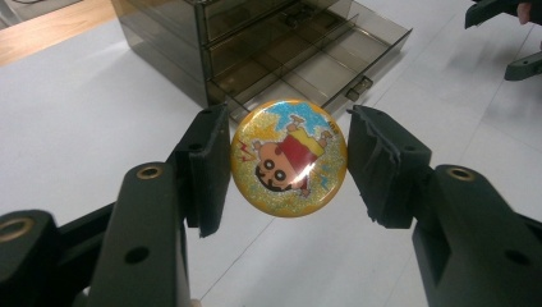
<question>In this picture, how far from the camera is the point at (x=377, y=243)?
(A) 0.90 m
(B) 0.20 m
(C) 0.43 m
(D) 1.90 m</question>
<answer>B</answer>
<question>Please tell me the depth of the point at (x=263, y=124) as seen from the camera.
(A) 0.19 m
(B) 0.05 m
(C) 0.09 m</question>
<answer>C</answer>
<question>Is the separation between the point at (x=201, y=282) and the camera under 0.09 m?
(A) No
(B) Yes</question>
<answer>A</answer>
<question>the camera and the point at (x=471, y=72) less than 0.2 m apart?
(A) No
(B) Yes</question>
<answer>A</answer>
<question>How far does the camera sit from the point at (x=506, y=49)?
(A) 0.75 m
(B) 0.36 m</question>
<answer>B</answer>
